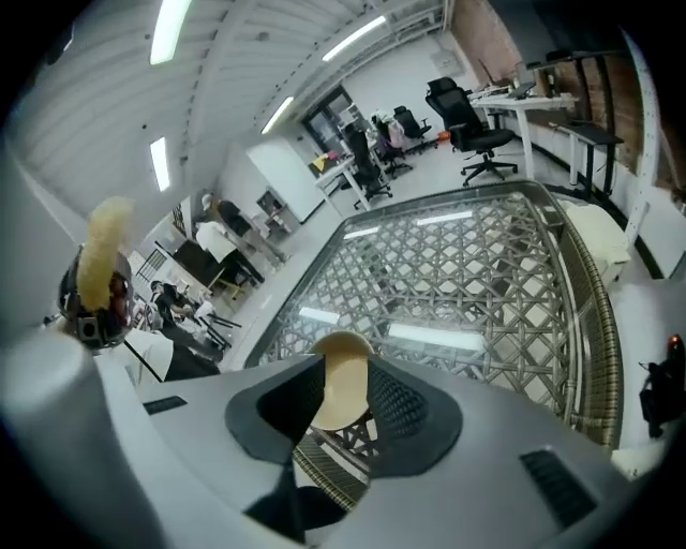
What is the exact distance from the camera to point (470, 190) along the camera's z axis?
29.8 centimetres

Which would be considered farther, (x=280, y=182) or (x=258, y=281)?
(x=280, y=182)

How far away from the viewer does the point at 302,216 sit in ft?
12.521

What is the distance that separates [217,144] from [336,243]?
12.357 feet

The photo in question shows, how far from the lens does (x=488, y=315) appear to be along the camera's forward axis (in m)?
0.152

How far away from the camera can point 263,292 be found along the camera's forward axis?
95.69 inches

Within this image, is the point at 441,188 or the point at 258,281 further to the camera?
the point at 258,281

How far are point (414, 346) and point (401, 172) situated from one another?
3199mm

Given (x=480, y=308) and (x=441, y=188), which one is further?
(x=441, y=188)

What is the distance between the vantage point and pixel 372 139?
2297 millimetres

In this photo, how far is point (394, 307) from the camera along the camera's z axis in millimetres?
244

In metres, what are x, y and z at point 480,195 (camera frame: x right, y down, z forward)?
(0.300, -0.174, 0.273)

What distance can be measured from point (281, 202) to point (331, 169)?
1988 mm

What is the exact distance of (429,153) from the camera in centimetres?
250.1

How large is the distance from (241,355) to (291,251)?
1.927 metres

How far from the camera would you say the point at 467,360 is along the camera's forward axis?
138 mm

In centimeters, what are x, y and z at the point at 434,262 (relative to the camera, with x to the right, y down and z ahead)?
(15.2, -2.1, 25.2)

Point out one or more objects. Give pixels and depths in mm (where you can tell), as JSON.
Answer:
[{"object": "sponge", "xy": [101, 248]}, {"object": "bowl", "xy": [341, 387], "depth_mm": 182}]
